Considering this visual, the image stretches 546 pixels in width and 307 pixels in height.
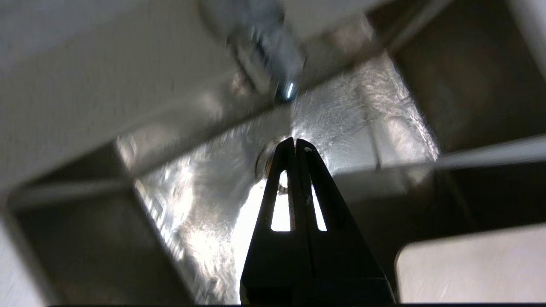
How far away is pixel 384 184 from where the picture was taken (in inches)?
18.83

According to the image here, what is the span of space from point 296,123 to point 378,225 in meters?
0.224

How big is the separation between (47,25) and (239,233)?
36.0cm

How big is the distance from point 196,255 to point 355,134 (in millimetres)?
336

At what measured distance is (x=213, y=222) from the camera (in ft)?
1.521

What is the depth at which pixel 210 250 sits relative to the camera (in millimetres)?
459

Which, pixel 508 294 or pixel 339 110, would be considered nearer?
pixel 508 294

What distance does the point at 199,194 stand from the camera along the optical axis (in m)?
0.464

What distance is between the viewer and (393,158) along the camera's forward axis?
479 mm

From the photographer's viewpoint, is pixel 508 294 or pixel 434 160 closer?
pixel 508 294

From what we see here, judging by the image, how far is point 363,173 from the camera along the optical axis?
0.479 m

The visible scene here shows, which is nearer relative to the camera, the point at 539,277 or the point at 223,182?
the point at 539,277

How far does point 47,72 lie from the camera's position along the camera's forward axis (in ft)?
0.803

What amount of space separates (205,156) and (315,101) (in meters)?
0.210

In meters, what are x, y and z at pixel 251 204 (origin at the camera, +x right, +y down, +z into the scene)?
(-0.035, 0.079, 0.471)

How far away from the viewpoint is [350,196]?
0.477 metres

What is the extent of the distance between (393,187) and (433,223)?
90mm

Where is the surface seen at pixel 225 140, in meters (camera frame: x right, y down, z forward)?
(-0.079, -0.030, 0.473)

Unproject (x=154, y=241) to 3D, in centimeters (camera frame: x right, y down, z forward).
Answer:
(-18.5, 13.2, 43.7)

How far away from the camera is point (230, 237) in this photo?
464mm

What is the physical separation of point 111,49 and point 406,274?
330 millimetres
